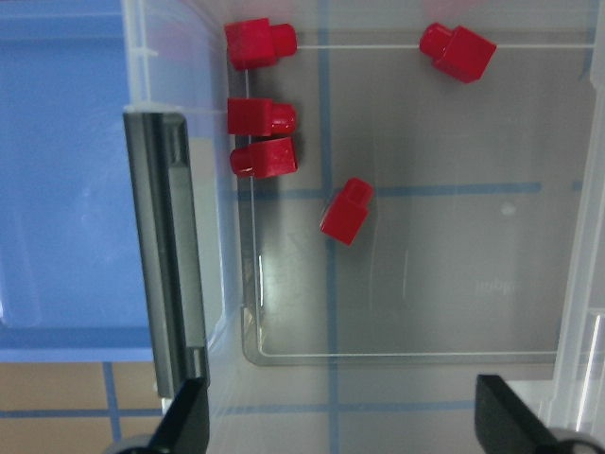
The depth of the red block at (259, 43) is 14 inches.
Of the two, pixel (245, 63) and pixel (377, 273), the one nearest the camera is pixel (245, 63).
The depth at pixel (531, 416) is 5 inches.
